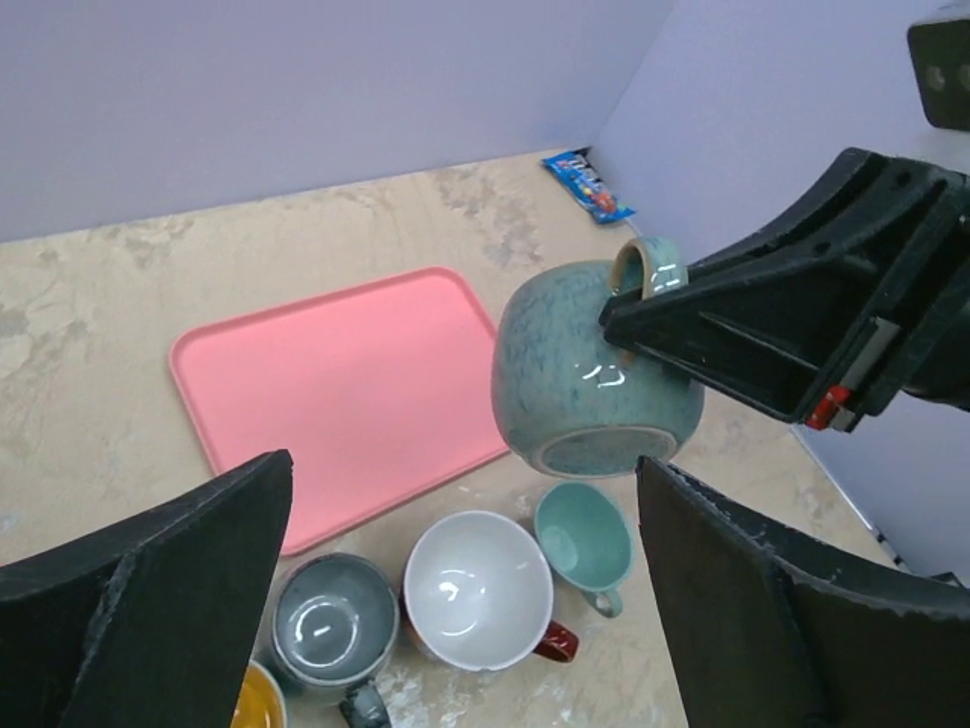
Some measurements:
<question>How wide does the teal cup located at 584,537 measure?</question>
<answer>0.094 m.</answer>
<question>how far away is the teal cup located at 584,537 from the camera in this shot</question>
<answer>0.536 m.</answer>
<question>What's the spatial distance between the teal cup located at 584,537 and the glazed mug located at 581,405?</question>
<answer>0.320 m.</answer>
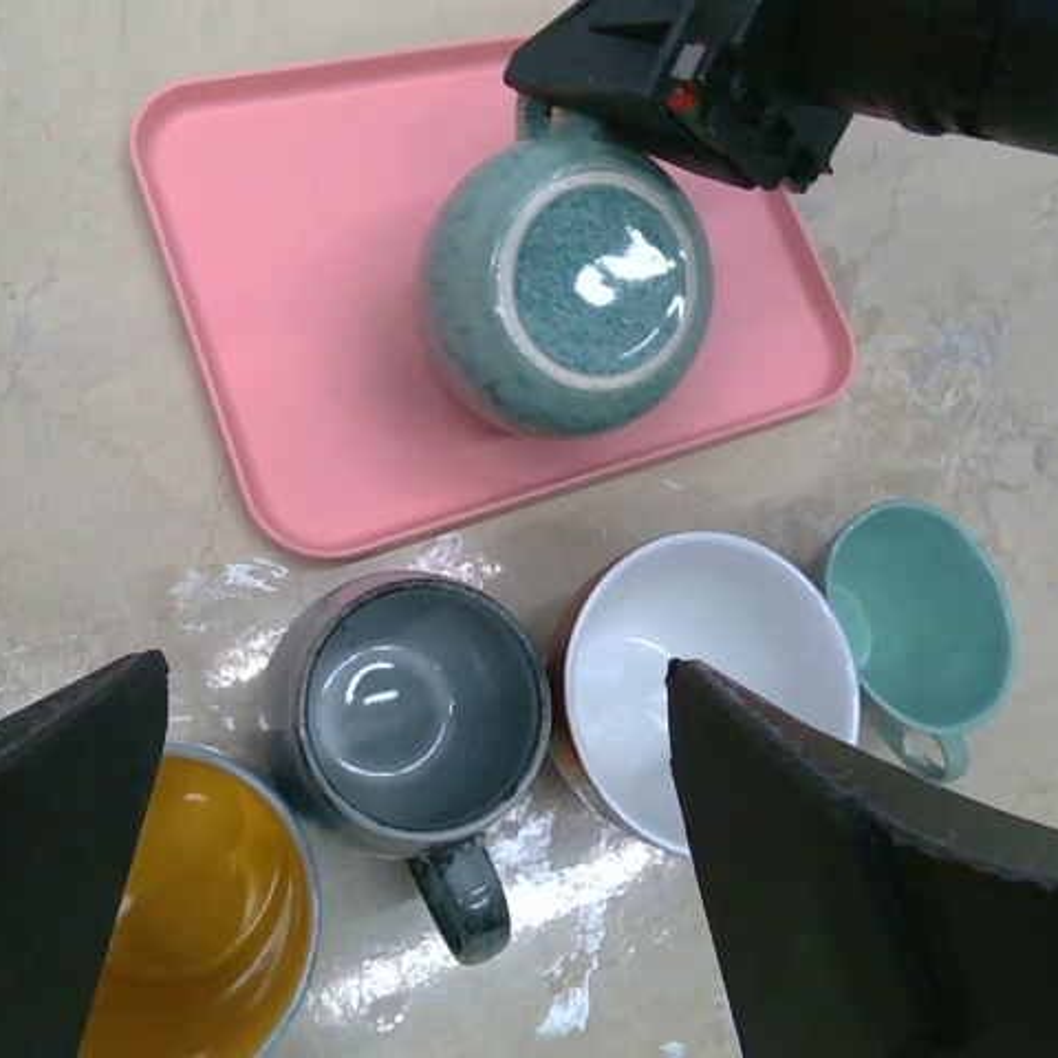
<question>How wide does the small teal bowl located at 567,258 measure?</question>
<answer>0.097 m.</answer>
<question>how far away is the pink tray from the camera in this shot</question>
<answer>0.382 m.</answer>
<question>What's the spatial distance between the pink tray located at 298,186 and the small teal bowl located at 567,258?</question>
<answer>0.167 m.</answer>
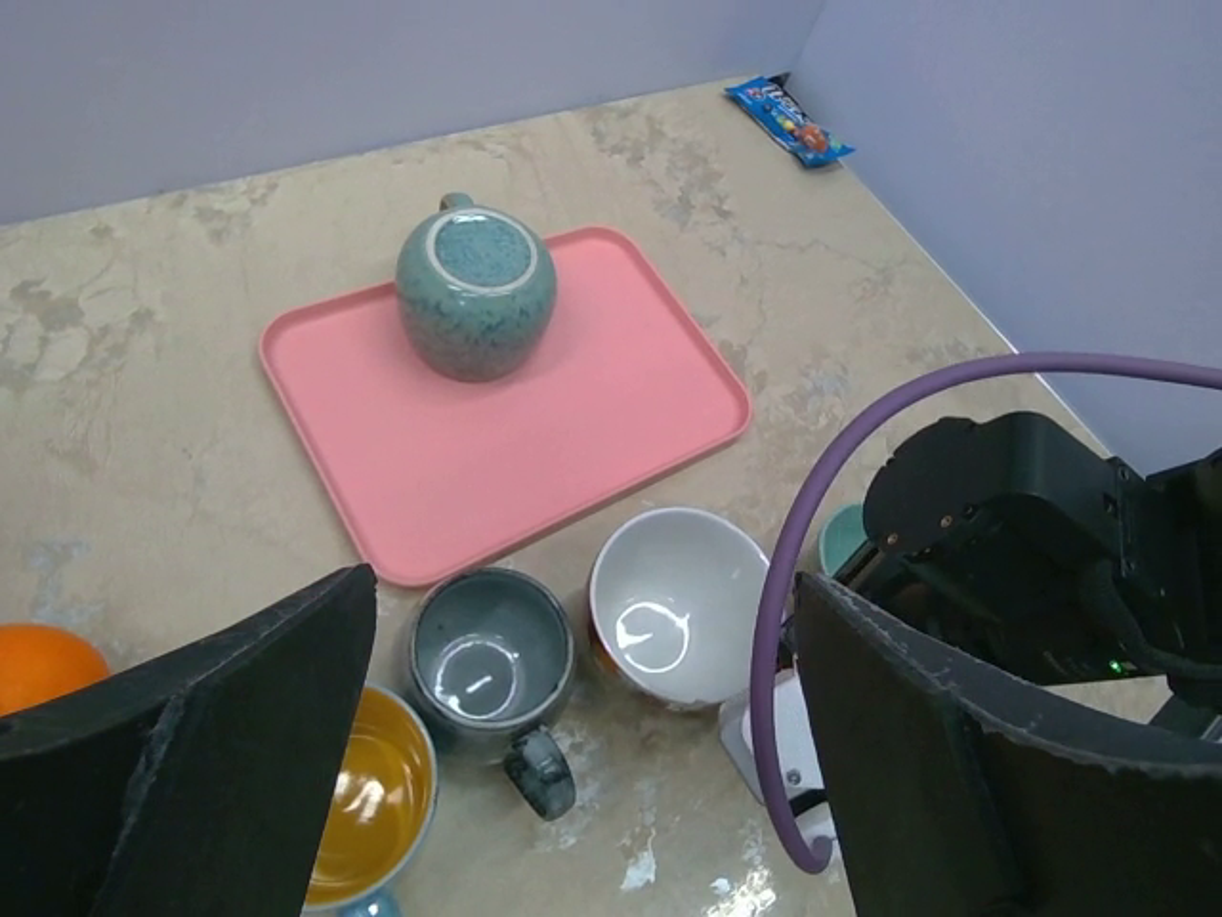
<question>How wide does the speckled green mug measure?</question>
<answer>0.102 m.</answer>
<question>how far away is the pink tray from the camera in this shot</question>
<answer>0.489 m.</answer>
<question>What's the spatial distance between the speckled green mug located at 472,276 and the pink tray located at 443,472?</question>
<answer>0.128 m.</answer>
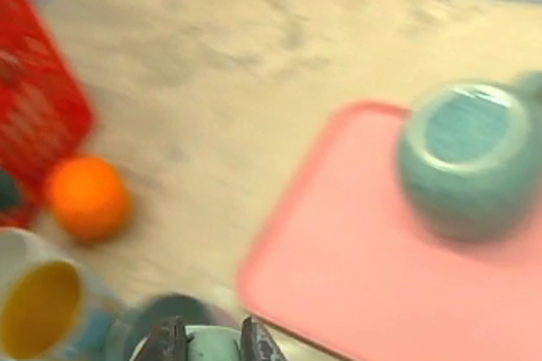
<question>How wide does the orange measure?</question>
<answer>0.067 m.</answer>
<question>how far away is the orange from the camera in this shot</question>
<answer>0.589 m.</answer>
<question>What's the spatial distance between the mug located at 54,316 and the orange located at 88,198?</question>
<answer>0.122 m.</answer>
